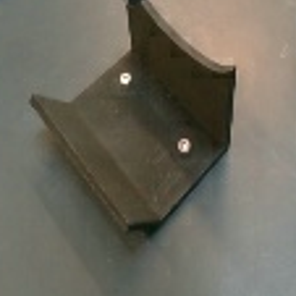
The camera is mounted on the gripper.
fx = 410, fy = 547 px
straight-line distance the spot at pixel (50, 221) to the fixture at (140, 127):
9.0 centimeters
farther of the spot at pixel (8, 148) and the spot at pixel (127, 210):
the spot at pixel (8, 148)
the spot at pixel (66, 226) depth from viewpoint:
32.3 centimeters
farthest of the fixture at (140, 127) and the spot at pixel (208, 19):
the spot at pixel (208, 19)
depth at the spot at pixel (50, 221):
32.6 centimeters
